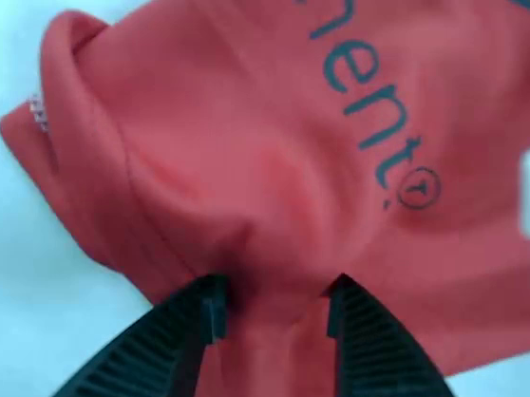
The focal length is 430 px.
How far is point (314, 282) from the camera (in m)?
0.127
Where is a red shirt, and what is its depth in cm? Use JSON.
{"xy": [256, 142], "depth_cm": 11.7}
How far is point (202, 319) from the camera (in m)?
0.117
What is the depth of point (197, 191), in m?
0.117
